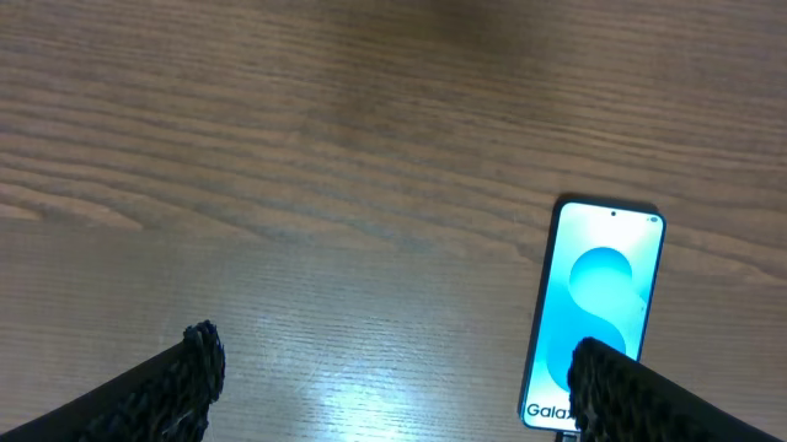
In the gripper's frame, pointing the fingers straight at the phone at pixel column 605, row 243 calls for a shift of 0.14 m to the right and 0.06 m down.
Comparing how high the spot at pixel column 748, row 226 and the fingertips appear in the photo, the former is higher.
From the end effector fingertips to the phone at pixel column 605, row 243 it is 0.22 m.
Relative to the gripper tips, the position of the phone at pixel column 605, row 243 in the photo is higher.
